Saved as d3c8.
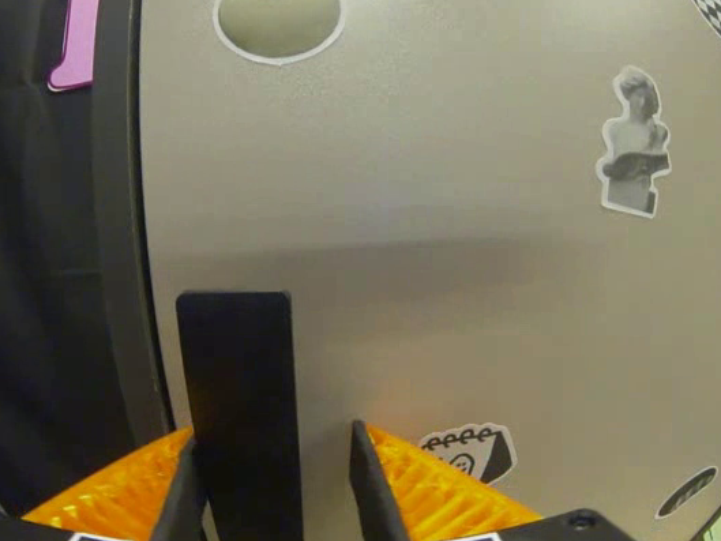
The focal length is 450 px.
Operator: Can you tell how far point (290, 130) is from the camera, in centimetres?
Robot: Somewhere near 12.6 centimeters.
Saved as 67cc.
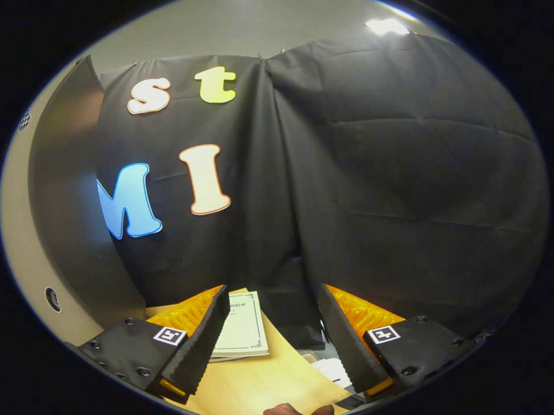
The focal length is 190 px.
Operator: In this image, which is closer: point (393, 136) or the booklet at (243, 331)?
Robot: The closer one is the booklet at (243, 331).
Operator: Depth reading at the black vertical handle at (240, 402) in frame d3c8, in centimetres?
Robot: The depth is 11.5 centimeters.
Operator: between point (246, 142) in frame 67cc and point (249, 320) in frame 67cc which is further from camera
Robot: Point (246, 142) in frame 67cc is deeper.
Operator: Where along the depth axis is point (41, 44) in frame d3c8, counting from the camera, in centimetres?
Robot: About 56.7 centimeters.
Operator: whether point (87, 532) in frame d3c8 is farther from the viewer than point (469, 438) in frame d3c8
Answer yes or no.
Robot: no
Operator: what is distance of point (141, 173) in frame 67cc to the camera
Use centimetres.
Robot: That's 55.8 centimeters.
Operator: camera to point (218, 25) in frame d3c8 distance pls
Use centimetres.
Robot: About 11.7 centimeters.
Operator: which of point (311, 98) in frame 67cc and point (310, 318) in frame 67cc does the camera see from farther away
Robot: Point (310, 318) in frame 67cc is the more distant one.
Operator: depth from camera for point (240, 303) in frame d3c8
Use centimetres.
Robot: Roughly 11.1 centimeters from the viewpoint.
